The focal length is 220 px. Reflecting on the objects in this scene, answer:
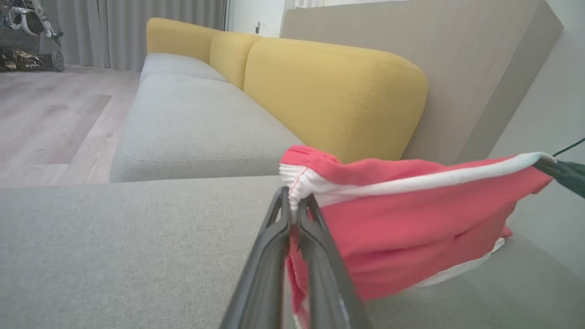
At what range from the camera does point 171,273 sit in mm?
231

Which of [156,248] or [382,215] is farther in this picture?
[156,248]

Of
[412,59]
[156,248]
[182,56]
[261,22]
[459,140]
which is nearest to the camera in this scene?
[156,248]

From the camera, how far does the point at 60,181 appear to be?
822 millimetres

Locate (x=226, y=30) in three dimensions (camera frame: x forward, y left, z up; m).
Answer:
(2.977, 0.906, 1.958)

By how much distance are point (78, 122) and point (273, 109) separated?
3.920ft

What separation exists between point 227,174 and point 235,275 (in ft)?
1.211

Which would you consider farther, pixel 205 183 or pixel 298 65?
pixel 298 65

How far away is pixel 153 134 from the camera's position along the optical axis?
0.569 metres

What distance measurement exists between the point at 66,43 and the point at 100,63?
0.358 m

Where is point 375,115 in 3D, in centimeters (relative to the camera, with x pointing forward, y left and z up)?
(66.1, -24.5, 17.5)

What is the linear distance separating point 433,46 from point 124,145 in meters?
0.980

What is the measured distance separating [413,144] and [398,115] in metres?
0.186

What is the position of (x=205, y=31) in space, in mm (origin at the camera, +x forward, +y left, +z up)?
(2288, 913, 1495)

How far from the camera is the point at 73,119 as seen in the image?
4.244ft

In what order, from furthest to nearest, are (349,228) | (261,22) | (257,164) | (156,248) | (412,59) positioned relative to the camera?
1. (261,22)
2. (412,59)
3. (257,164)
4. (156,248)
5. (349,228)

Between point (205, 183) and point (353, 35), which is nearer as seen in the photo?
point (205, 183)

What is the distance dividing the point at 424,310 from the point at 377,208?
0.228 meters

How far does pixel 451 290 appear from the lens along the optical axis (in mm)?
296

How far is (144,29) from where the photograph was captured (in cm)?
268.7

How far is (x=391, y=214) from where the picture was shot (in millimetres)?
128

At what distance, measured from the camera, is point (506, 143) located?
0.776 metres

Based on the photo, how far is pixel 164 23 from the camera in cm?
219.6
